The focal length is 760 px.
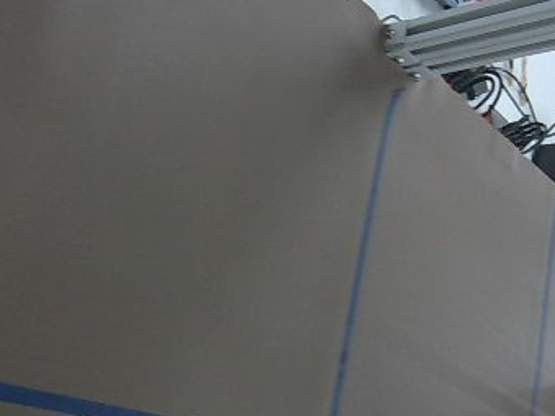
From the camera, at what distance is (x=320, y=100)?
25.99 inches

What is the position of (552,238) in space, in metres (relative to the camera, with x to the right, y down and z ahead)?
(0.368, 0.041, 1.002)

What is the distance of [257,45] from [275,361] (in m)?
0.25

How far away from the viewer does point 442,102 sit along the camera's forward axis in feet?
2.67

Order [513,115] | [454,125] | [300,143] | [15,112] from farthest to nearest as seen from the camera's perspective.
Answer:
1. [513,115]
2. [454,125]
3. [300,143]
4. [15,112]

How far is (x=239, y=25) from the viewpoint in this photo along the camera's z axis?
0.60 metres

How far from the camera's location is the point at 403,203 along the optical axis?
2.449ft

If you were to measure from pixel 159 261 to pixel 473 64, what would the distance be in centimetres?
37.1

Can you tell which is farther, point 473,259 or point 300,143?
point 473,259

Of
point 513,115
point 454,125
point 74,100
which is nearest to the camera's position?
point 74,100

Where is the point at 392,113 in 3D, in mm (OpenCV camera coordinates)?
(112, -92, 740)

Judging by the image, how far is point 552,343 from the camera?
98.5cm

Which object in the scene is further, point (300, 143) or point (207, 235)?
point (300, 143)

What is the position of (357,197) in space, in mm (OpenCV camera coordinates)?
(73, -10, 691)

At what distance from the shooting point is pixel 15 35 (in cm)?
45.9

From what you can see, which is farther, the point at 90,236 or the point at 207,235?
the point at 207,235

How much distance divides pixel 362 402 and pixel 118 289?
0.925ft

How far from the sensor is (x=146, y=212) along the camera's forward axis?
1.706 ft

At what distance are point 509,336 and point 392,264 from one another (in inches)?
10.15

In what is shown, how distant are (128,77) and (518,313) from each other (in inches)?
23.72

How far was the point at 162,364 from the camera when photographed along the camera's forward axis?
52.2cm

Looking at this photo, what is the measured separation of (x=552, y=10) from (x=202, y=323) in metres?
0.38

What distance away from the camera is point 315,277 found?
643mm
